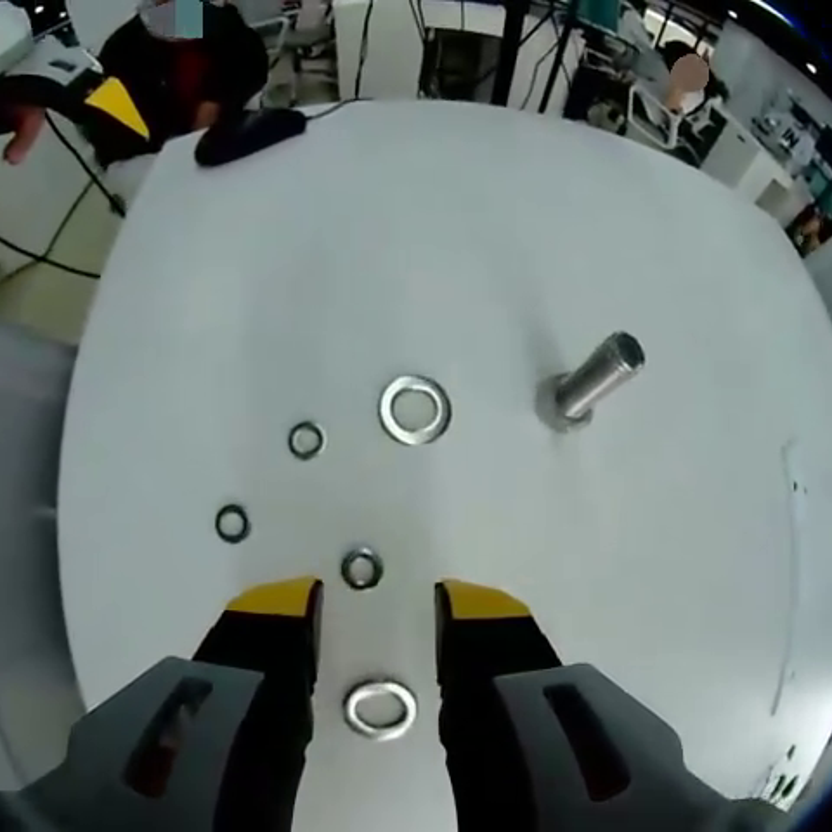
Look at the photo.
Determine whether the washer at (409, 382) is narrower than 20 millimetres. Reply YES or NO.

NO.

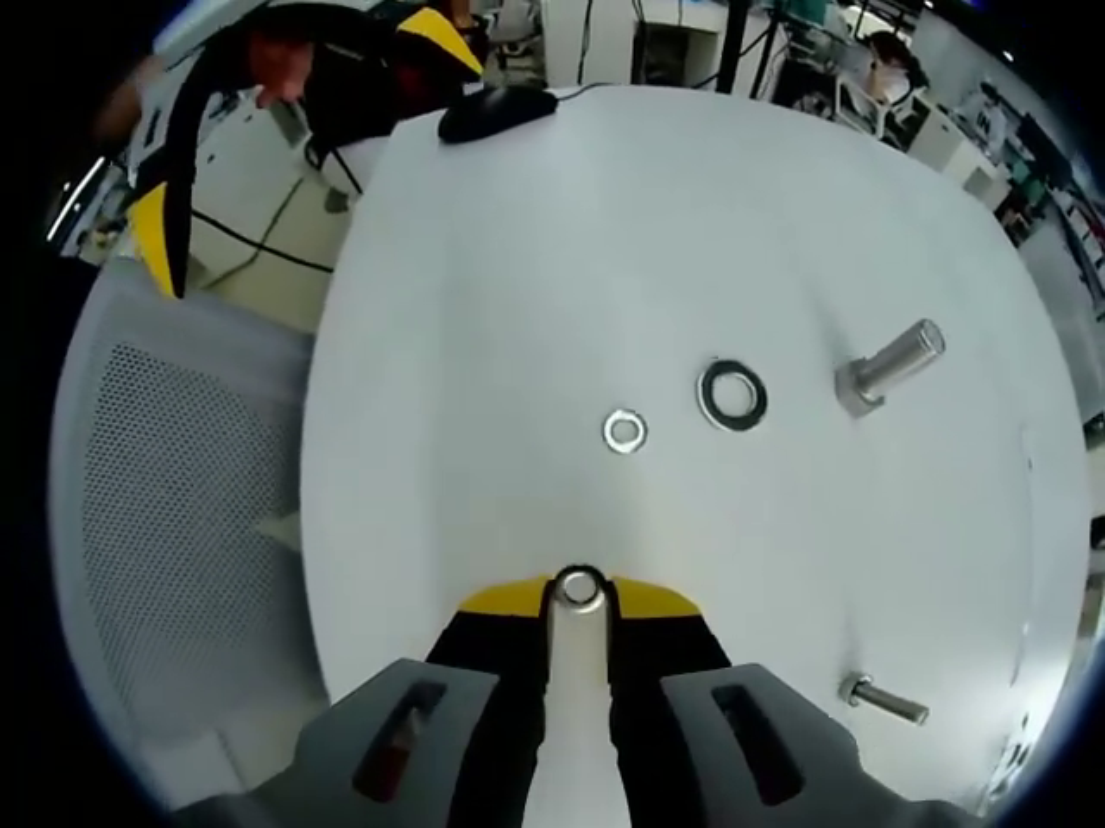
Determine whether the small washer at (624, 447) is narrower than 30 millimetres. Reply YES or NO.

YES.

